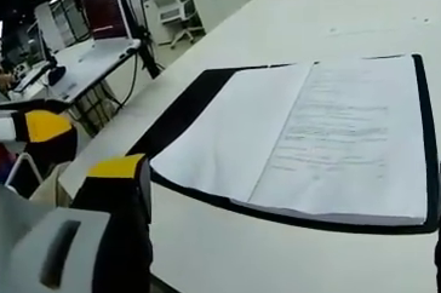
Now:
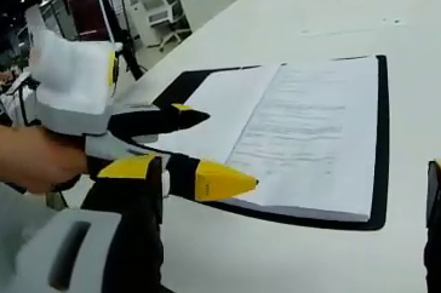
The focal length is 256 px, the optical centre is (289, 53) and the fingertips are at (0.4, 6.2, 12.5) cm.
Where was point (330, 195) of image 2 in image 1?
[386, 200]
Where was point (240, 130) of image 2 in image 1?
[278, 132]
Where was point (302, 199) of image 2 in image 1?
[357, 205]
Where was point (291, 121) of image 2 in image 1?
[332, 123]
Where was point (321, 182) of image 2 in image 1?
[374, 186]
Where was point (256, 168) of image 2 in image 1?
[301, 174]
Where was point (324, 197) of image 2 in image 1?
[380, 203]
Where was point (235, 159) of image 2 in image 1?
[276, 163]
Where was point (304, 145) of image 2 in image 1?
[350, 148]
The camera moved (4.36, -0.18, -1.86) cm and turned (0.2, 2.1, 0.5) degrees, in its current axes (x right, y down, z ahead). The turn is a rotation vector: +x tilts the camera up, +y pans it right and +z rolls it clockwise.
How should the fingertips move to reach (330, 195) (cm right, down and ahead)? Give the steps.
Same point in image 1: (386, 200)
Lens distortion: too large to triangulate
Depth ≈ 22.3 cm
Right of the camera ≈ 4.0 cm
Down from the camera ≈ 14.0 cm
Offset = (right, down, depth) - fingertips = (4.0, 14.0, 22.3) - (0.4, 6.2, 12.5) = (3.6, 7.8, 9.8) cm
Would the fingertips close on that exact spot? no
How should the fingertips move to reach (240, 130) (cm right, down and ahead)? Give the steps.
Same point in image 1: (278, 132)
Lens distortion: too large to triangulate
Depth ≈ 35.6 cm
Right of the camera ≈ -7.1 cm
Down from the camera ≈ 11.1 cm
Offset = (right, down, depth) - fingertips = (-7.1, 11.1, 35.6) - (0.4, 6.2, 12.5) = (-7.5, 4.9, 23.1) cm
Would the fingertips close on that exact spot? no
